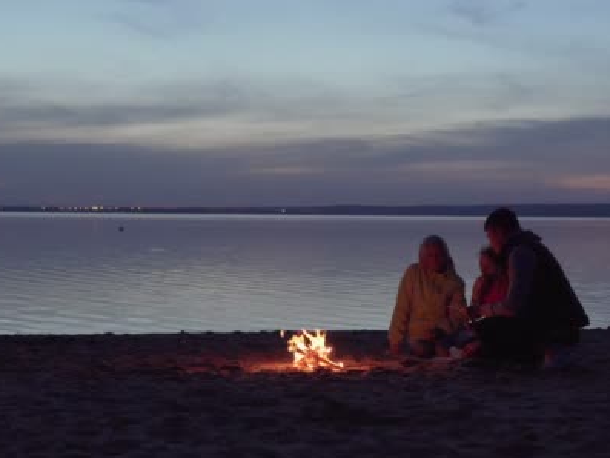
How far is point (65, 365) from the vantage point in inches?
419

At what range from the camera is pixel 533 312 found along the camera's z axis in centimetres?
951

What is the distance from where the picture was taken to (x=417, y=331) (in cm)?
1106

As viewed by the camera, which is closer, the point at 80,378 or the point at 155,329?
the point at 80,378

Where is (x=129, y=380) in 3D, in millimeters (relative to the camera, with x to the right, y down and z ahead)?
(-1708, 1476, 9362)

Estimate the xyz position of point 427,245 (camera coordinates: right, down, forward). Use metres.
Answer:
(1.35, 0.18, 10.55)

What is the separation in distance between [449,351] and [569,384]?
6.42ft

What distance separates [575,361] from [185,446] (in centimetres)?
606

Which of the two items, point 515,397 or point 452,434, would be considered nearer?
point 452,434

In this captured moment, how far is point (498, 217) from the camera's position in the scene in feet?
31.1

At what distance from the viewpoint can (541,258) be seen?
9.33m

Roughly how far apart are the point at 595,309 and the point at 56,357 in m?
19.4

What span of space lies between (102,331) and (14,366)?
10.9m

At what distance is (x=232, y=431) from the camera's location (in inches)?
271

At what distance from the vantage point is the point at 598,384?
912 centimetres

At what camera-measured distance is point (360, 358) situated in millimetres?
11476

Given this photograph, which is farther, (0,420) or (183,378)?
(183,378)

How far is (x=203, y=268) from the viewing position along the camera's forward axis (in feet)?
144

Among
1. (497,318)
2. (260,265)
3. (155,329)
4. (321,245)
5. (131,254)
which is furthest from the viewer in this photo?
(321,245)

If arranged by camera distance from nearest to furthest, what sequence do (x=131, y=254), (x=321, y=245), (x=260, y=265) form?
(x=260, y=265) → (x=131, y=254) → (x=321, y=245)

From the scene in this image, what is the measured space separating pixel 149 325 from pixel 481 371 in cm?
1383

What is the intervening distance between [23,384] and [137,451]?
10.1 ft

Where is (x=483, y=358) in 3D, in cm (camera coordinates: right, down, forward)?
(187, 136, 1009)
